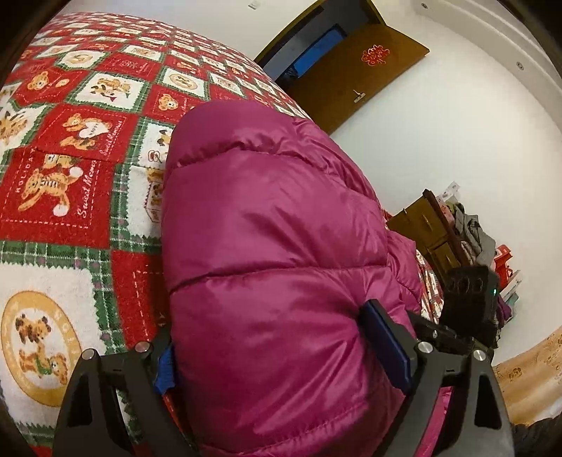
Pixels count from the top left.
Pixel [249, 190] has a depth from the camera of 8.0 centimeters.
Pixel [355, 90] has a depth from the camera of 174.6 centimeters.
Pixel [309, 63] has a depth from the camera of 285.5 centimeters.
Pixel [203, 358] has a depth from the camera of 6.1 centimeters.
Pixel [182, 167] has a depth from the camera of 8.6 centimeters.
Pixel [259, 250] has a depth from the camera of 7.6 centimeters.
